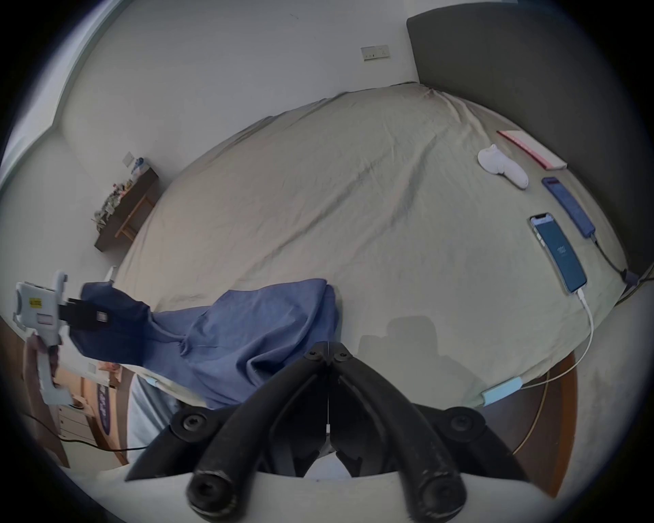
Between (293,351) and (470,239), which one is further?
(470,239)

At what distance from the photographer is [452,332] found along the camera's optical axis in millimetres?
177

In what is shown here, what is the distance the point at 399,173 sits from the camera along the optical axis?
343mm

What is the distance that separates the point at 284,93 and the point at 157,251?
1203 millimetres

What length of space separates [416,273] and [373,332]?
91mm

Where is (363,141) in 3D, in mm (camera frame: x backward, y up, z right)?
(-463, 333, 100)

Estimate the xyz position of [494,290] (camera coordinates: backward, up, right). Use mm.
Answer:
(-180, -36, 207)

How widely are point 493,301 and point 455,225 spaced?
0.125m

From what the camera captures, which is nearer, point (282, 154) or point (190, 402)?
point (190, 402)

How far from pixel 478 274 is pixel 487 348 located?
0.093 metres

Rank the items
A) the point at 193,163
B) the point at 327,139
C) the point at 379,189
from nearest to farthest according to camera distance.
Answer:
1. the point at 379,189
2. the point at 327,139
3. the point at 193,163

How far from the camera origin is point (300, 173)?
45.0cm

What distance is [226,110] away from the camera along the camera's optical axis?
0.974m

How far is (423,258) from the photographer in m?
0.237

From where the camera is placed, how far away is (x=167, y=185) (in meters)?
1.378

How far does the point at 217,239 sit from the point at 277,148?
0.422 m

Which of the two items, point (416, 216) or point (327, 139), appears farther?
point (327, 139)

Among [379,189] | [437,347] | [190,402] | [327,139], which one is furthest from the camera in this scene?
[327,139]

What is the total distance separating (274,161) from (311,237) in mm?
393

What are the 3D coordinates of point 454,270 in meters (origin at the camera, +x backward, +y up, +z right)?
(-0.213, -0.012, 0.163)

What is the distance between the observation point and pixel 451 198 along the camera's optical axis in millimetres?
274

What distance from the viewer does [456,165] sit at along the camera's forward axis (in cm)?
31.4

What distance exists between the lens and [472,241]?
22.4cm
